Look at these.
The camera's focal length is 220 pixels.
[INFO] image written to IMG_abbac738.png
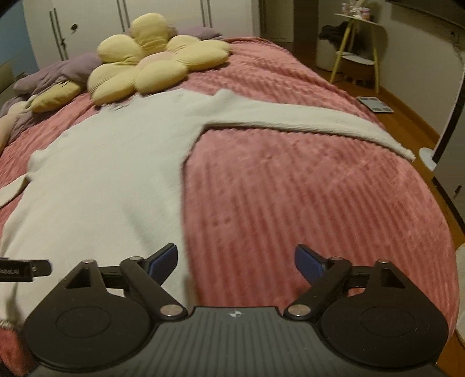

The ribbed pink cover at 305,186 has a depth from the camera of 9.8 in.
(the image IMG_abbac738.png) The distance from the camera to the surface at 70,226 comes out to 9.4 in.
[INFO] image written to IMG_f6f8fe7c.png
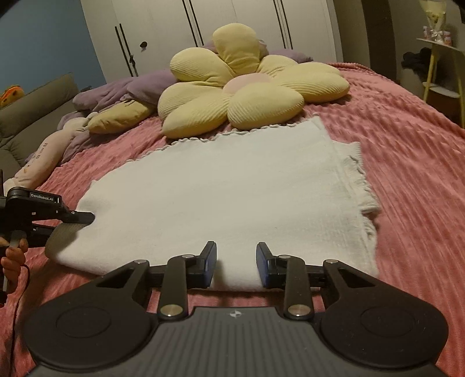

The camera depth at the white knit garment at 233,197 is 8.7 in.
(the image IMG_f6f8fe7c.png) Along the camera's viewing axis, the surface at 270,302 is 5.5 in out.
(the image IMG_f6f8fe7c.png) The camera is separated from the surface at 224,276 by 6.1 in.
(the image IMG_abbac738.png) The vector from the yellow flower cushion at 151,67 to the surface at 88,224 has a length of 20.0 in.
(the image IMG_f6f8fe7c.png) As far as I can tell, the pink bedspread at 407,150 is 9.1 in from the camera.
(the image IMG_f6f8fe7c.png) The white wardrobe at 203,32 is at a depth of 63.6 in.
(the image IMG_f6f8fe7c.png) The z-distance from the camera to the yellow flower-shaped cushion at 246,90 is 16.6 in.
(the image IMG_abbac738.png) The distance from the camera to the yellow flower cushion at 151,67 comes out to 20.5 in.
